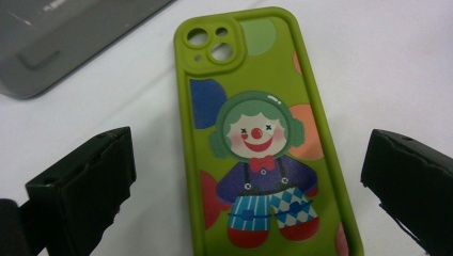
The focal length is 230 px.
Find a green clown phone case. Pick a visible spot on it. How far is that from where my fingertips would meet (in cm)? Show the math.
Where the fingertips would meet: at (246, 143), depth: about 11.4 cm
Green clown phone case: at (270, 209), depth: about 10.8 cm
Ahead = object depth - fingertip depth = 10.8 - 11.4 = -0.6 cm
Right of the fingertips: about 1.1 cm
Down from the fingertips: about 3.1 cm
Straight-line distance = sqrt(ahead^2 + right^2 + down^2) = sqrt((-0.6)^2 + 1.1^2 + 3.1^2) = 3.3 cm
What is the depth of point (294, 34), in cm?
13.6
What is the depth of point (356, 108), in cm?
13.3
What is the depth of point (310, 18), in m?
0.152
